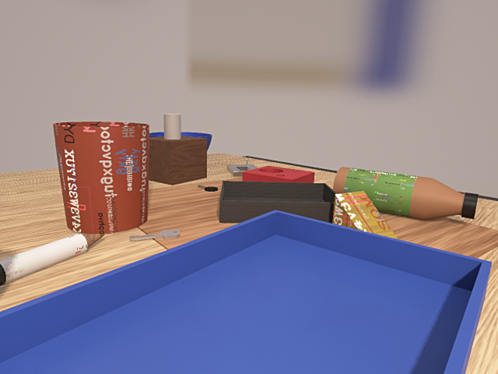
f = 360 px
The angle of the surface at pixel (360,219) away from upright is 53 degrees.
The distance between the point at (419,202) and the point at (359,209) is 90 millimetres.
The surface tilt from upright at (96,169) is 3 degrees.
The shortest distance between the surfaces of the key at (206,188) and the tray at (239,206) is 45 millimetres.
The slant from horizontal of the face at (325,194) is 89 degrees.
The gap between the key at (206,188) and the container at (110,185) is 140 millimetres.
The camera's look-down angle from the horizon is 13 degrees.
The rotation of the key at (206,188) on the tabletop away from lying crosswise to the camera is 39 degrees.
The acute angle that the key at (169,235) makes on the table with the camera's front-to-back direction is 67 degrees.
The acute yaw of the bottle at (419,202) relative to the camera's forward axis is 56 degrees.
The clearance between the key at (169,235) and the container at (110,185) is 25 millimetres.
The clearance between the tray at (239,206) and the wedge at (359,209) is 5 millimetres.
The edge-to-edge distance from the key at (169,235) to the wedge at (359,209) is 168 millimetres.
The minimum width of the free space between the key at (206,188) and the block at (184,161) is 45 millimetres.
